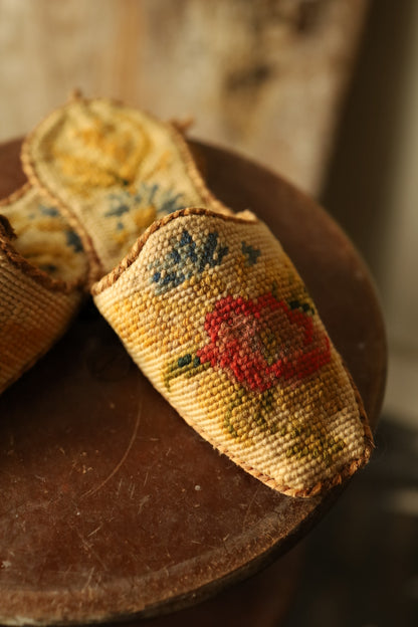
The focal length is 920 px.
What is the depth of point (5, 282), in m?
0.373
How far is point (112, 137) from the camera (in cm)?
46.0
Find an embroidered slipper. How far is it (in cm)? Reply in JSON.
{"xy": [203, 298], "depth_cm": 37.2}
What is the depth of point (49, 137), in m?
0.455
